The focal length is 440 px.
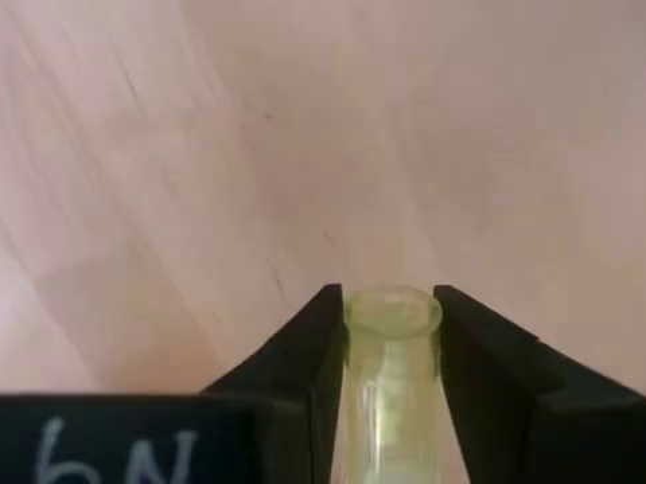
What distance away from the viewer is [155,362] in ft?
0.527

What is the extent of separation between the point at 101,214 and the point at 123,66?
0.047 metres

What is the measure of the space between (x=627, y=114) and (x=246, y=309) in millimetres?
143

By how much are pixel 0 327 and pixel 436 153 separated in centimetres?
16.0

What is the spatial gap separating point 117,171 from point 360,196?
0.077 metres

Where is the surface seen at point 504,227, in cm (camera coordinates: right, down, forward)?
(6.3, -0.5, 14.8)

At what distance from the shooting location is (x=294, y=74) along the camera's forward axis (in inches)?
5.17

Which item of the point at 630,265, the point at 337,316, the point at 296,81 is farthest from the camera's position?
the point at 630,265

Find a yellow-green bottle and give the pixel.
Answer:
[392,383]

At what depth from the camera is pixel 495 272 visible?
0.153m

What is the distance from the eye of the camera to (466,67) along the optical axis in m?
0.132

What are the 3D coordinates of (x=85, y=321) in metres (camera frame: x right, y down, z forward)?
(-0.083, 0.028, 0.155)

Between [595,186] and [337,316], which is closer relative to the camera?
[337,316]

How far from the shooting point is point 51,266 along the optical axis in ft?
0.486

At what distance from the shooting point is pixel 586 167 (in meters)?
0.142

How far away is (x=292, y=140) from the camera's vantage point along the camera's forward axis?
13.7 centimetres

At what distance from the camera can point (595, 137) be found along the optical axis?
139mm

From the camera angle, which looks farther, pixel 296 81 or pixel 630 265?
pixel 630 265
